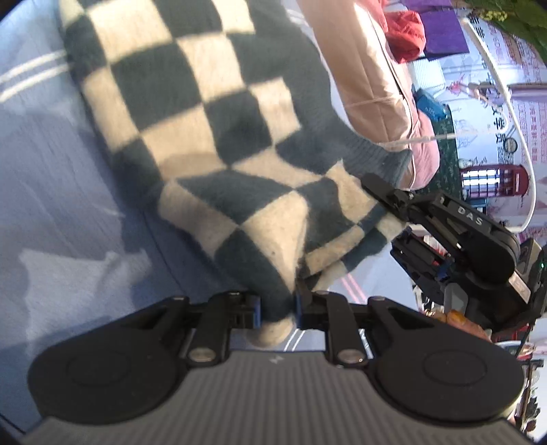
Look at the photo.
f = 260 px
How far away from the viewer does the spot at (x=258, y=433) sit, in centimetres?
3.8 cm.
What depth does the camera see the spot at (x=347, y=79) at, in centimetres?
92.9 cm.
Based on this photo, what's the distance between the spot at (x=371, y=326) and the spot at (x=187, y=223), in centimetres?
9.5 cm.
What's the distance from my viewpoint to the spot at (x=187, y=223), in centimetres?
12.2 cm.
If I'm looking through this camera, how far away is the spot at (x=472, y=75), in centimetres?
237.6 cm.
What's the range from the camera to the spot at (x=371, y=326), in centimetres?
8.4 cm.
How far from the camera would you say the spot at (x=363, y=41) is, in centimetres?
79.0 cm.
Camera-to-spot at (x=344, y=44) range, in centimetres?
83.4 cm.
